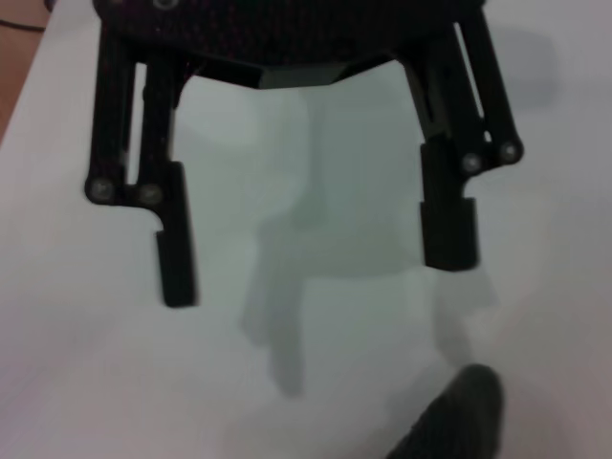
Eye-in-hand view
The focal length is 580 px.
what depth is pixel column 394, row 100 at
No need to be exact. 0.30 m.
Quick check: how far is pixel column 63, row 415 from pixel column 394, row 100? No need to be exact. 0.21 m.
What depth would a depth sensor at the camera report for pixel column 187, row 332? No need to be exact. 0.25 m.
